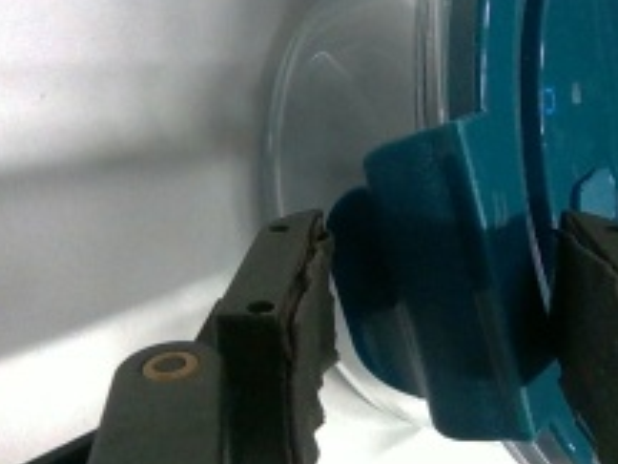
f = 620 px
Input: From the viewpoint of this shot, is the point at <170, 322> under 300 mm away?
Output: yes
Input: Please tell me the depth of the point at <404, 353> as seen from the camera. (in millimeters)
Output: It's about 92 mm away.
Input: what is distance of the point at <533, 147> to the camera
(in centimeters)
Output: Looks like 9.2 cm.
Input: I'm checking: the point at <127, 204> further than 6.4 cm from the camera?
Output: yes
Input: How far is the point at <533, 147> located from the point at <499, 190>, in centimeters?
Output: I'd say 1.7 cm.
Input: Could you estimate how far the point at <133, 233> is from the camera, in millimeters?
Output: Maybe 121 mm.
